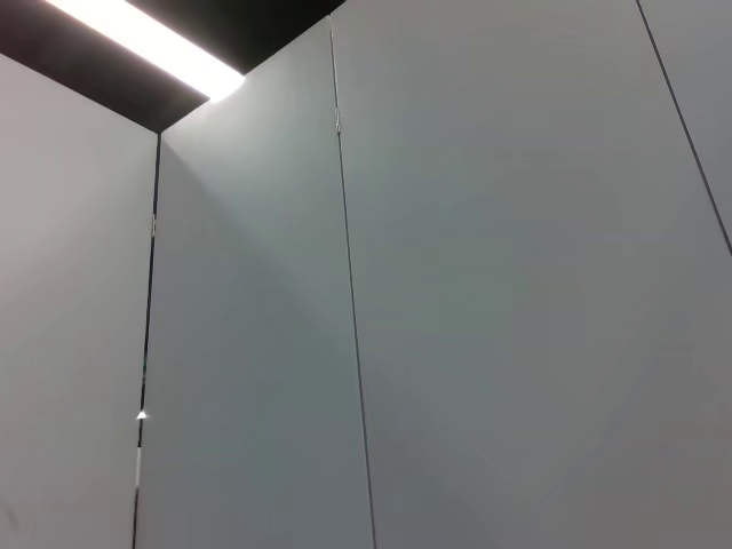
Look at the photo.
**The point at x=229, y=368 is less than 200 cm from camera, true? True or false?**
True.

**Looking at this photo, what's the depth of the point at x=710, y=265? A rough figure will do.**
Its depth is about 58 cm.

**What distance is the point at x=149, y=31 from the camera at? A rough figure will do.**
The camera is 191 cm from the point at x=149, y=31.

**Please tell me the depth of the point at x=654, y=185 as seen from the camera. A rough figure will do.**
It's about 64 cm away.

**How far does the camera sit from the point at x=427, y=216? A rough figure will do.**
80 cm or so.

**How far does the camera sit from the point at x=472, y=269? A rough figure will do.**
Its depth is about 73 cm.

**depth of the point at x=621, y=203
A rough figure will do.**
Estimated at 65 cm.

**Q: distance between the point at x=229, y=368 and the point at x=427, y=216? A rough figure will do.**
Straight line: 34 cm.

